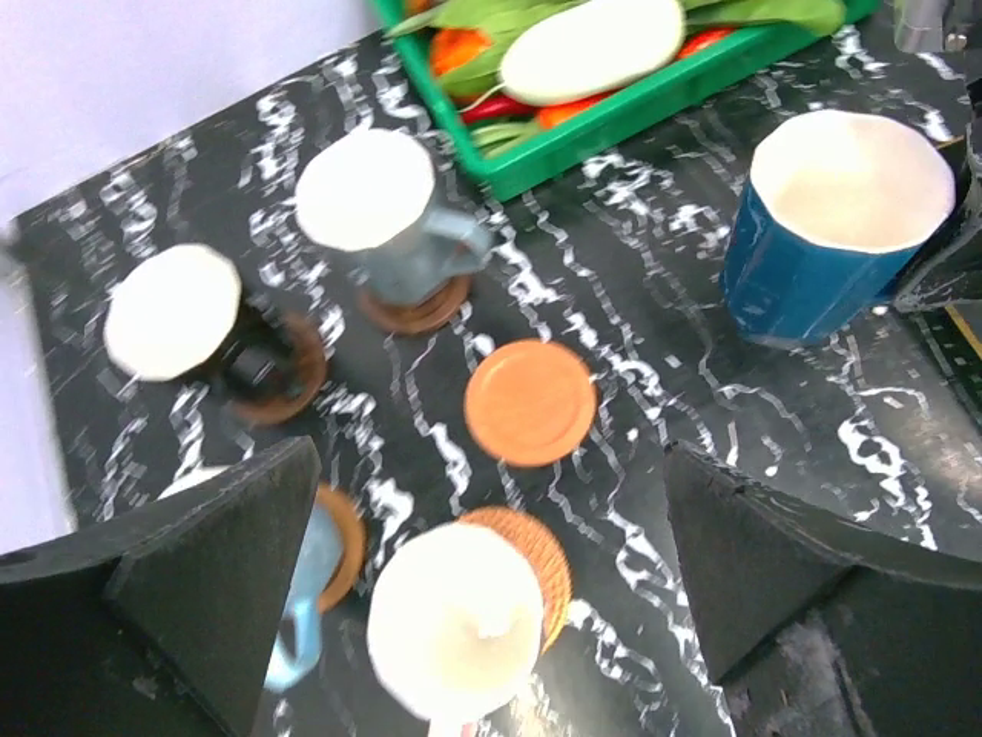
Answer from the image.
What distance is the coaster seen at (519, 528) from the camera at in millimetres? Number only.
395
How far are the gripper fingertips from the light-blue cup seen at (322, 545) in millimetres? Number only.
254
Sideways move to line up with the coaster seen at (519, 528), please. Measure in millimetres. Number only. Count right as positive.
19
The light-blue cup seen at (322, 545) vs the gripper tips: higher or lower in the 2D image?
lower
